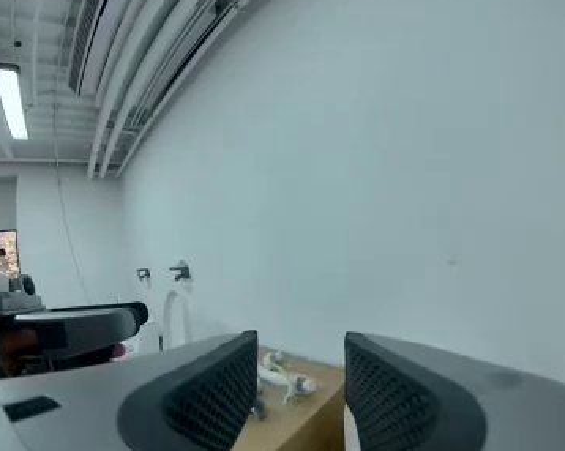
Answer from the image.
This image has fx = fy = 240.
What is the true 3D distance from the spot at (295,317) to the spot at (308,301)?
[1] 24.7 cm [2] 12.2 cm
2
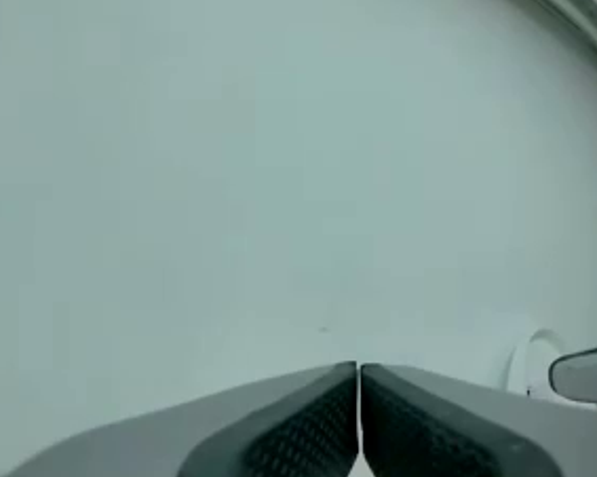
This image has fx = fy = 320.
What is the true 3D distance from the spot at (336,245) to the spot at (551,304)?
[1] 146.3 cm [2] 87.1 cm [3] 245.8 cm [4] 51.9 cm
2
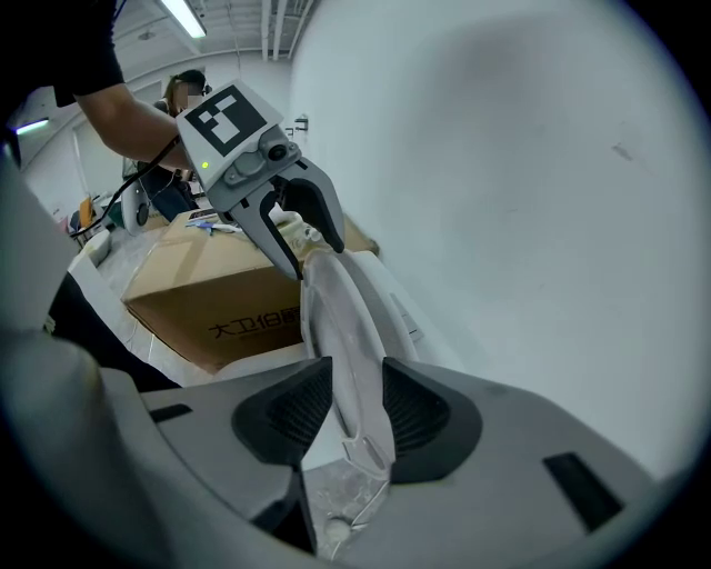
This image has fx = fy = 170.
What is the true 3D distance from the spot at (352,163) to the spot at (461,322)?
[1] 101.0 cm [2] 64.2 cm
2
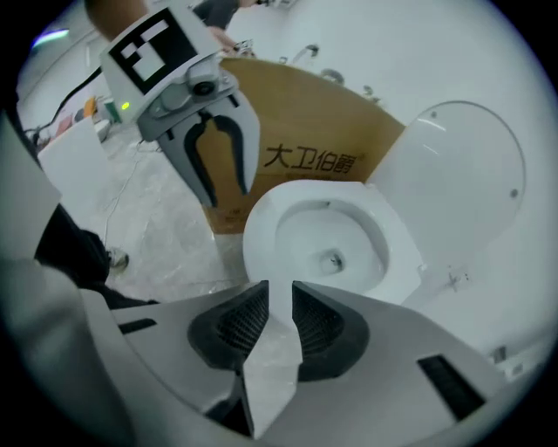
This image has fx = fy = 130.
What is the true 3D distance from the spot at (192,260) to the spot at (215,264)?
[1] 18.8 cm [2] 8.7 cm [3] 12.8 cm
3
